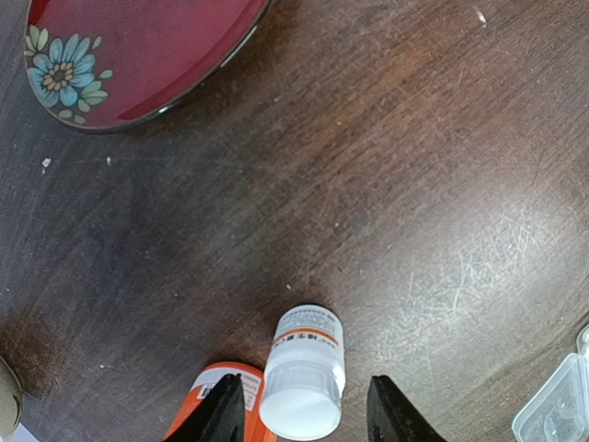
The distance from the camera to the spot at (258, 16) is 4 inches.
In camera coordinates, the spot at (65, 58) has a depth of 5 inches.
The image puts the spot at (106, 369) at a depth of 7 inches.
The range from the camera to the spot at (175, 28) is 4 inches.
